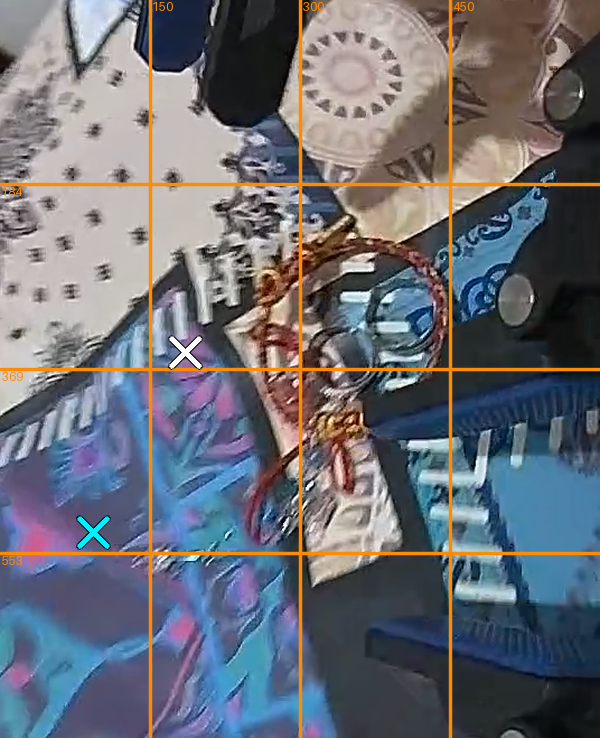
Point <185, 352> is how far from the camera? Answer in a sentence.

The camera's distance to point <185, 352> comes out to 21.7 cm.

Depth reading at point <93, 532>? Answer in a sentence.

Relative to the camera, point <93, 532> sits at a depth of 22.1 cm.

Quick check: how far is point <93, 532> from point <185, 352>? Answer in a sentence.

Measured point to point, point <93, 532> and point <185, 352> are 6.9 cm apart.

